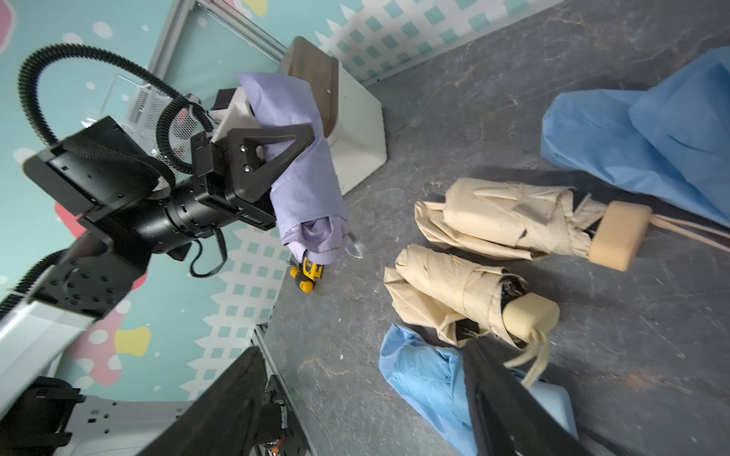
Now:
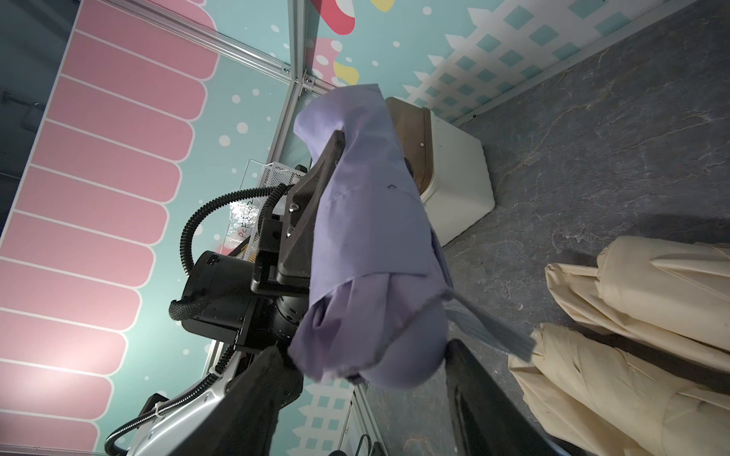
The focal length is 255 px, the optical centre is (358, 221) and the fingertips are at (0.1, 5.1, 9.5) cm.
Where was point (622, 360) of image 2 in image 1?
[450, 258]
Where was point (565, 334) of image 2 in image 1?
[421, 249]
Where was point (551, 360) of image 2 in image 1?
[410, 268]
